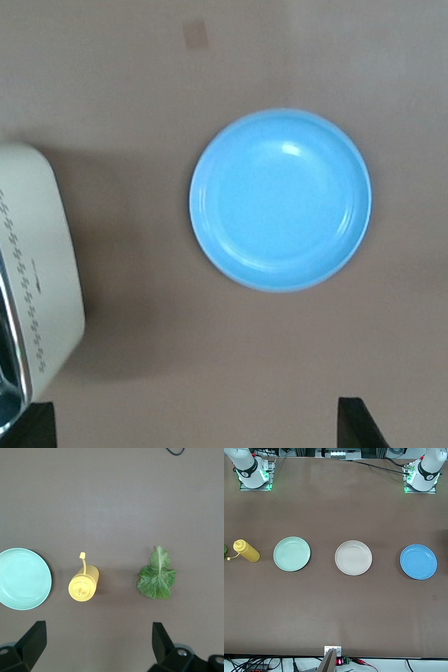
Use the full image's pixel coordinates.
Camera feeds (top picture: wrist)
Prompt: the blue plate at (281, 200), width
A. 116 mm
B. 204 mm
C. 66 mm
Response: B

